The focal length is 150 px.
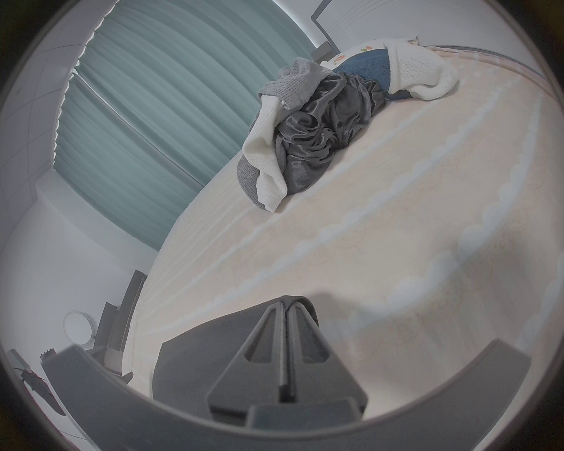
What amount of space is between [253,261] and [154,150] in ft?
5.952

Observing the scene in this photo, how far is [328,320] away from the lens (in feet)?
0.314

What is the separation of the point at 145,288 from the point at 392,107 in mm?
1332

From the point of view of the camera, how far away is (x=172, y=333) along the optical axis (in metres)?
0.227

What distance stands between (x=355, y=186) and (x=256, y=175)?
13.7cm

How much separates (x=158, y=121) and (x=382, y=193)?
182.1cm

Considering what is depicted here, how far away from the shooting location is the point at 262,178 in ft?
0.673

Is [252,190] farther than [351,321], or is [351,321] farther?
[252,190]

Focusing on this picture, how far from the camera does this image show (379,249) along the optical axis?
3.94 inches

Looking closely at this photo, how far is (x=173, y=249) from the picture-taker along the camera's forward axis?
64.0 centimetres

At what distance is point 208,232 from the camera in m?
0.378

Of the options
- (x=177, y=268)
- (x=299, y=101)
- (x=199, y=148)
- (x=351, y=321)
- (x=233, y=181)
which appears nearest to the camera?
(x=351, y=321)

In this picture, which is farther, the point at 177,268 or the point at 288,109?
the point at 177,268

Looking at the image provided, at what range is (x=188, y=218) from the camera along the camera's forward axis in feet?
2.683

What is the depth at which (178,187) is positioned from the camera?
1.512 meters

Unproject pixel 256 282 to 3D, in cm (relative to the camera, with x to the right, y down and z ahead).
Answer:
(-2.8, 6.3, 16.4)

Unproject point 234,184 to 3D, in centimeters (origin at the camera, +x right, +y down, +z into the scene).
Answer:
(-15.5, -13.6, 47.9)

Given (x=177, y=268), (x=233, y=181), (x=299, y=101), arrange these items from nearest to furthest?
(x=299, y=101) < (x=177, y=268) < (x=233, y=181)

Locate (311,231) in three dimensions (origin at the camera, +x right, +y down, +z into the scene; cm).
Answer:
(3.0, 0.6, 15.5)

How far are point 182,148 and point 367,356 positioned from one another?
70.06 inches

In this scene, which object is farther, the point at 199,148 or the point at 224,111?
the point at 199,148

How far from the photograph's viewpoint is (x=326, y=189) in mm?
176

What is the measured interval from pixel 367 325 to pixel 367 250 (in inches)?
2.09
